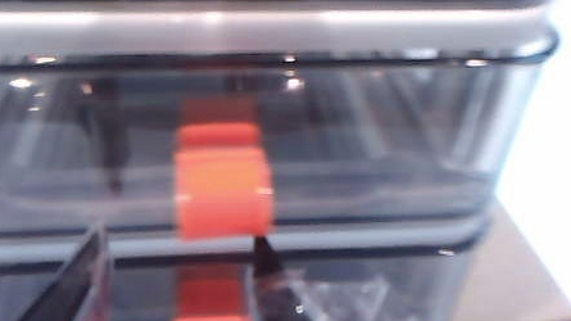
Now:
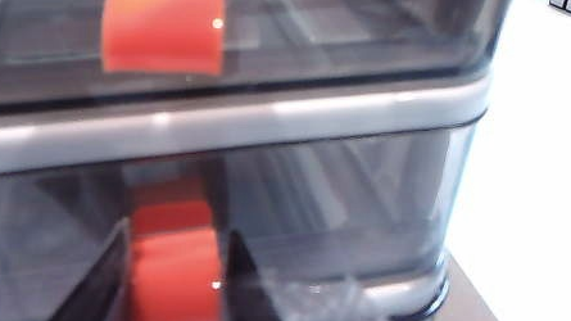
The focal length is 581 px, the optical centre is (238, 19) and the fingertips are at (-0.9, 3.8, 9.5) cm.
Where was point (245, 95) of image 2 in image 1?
[295, 1]
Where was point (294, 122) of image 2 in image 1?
[343, 32]
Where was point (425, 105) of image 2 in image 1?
[482, 26]
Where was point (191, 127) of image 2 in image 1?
[242, 28]
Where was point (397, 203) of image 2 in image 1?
[445, 143]
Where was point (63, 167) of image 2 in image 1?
[122, 65]
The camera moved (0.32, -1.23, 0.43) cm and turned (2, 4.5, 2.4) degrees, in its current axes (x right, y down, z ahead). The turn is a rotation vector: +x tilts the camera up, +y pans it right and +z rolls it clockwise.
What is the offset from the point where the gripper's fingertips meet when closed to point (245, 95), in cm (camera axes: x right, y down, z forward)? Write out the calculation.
In image 1: (295, 1)
Lens distortion: small
With the camera's turn undone = (295, 1) rotated by (-2, -4.5, -2.4) degrees = (249, 20)
Disparity in y = 20 - 95 = -75 px
Pixels from centre = 20 - 19 = 1 px
Depth = (focal length · move down - pixels from centre · move ahead) / disparity = (581 · (-1.23) - 1 · 0.43) / (-75) = (-714.63 - 0.43) / (-75) = -715.06 / (-75) = 9.5 cm
Right of the camera = (x - centre x) · depth / focal length = (245 - 238) · 9.5 / 581 = 0.1 cm
Down from the camera = (y - centre y) · depth / focal length = (95 - 19) · 9.5 / 581 = 1.2 cm
Offset = (right, down, depth) - fingertips = (0.1, 1.2, 9.5) - (-0.9, 3.8, 9.5) = (1.0, -2.6, 0.0) cm
Is that point where the fingertips would close? no
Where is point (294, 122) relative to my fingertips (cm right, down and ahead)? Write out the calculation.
In image 1: (343, 32)
Lens distortion: small
With the camera's turn undone = (343, 32) rotated by (-2, -4.5, -2.4) degrees = (297, 49)
Disparity in y = 49 - 122 = -73 px
Pixels from centre = 49 - 19 = 30 px
Depth = (focal length · move down - pixels from centre · move ahead) / disparity = (581 · (-1.23) - 30 · 0.43) / (-73) = (-714.63 - 12.9) / (-73) = -727.53 / (-73) = 10.0 cm
Right of the camera = (x - centre x) · depth / focal length = (294 - 238) · 10.0 / 581 = 1.0 cm
Down from the camera = (y - centre y) · depth / focal length = (122 - 19) · 10.0 / 581 = 1.8 cm
Offset = (right, down, depth) - fingertips = (1.0, 1.8, 10.0) - (-0.9, 3.8, 9.5) = (1.9, -2.0, 0.5) cm
Is that point where the fingertips would close? maybe
